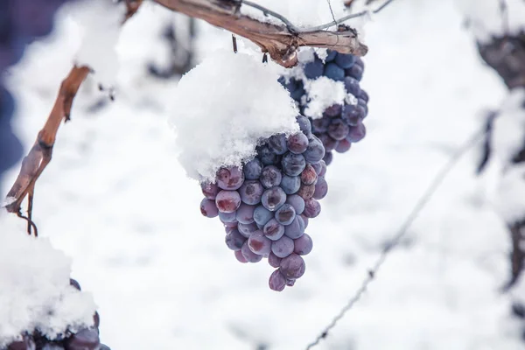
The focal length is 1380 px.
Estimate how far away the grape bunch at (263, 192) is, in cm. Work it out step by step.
Edge pixels: (201, 213), (316, 136)
Real size ≈ 8.7 cm
Size in pixels = √((316 - 201)² + (213 - 136)²) = 138 px
Depth = focal length · real size / size in pixels = 1380 · 8.7 / 138 = 87.0 cm
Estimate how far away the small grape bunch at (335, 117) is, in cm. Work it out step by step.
Edge pixels: (314, 54), (362, 139)
Real size ≈ 6.5 cm
Size in pixels = √((362 - 314)² + (139 - 54)²) = 98 px
Depth = focal length · real size / size in pixels = 1380 · 6.5 / 98 = 91.5 cm
